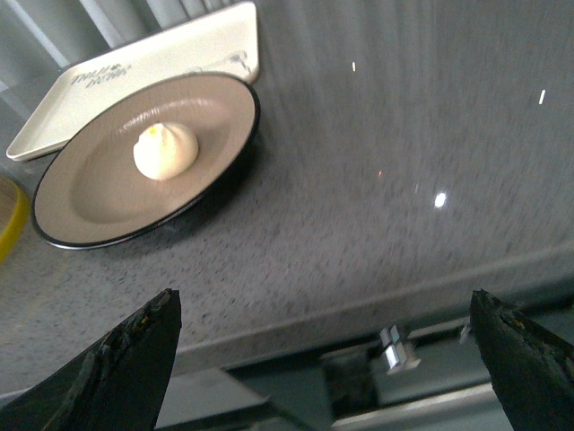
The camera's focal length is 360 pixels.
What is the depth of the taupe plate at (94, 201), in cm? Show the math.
True size ≈ 21.6 cm
Edges: (37, 229), (253, 91)
Apparent size = √((253 - 37)² + (229 - 91)²) = 256 px
Distance from the camera = focal length · true size / apparent size = 360 · 21.6 / 256 = 30.4 cm
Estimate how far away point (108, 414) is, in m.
0.068
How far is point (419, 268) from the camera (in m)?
0.217
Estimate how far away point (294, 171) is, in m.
0.305
